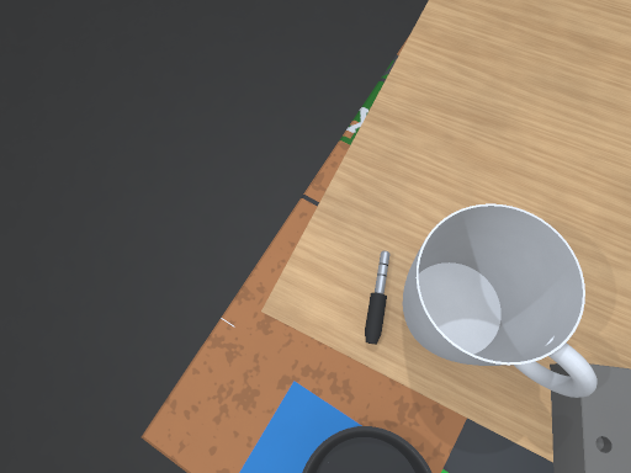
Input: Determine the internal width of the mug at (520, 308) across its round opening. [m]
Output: 0.073
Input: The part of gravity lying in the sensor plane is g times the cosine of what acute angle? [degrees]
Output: 71
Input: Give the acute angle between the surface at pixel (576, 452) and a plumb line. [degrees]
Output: 0
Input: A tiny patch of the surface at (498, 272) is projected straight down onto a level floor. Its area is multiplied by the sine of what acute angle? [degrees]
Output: 7
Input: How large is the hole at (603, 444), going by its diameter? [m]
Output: 0.008
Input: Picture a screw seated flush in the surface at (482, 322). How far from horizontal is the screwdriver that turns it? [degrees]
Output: 90
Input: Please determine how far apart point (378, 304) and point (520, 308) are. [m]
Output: 0.084
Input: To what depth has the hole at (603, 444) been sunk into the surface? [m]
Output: 0.007
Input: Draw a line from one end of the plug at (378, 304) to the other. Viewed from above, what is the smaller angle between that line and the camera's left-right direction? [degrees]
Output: 79
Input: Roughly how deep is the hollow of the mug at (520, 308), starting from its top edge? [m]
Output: 0.087
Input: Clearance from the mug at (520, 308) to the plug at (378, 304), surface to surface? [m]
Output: 0.010
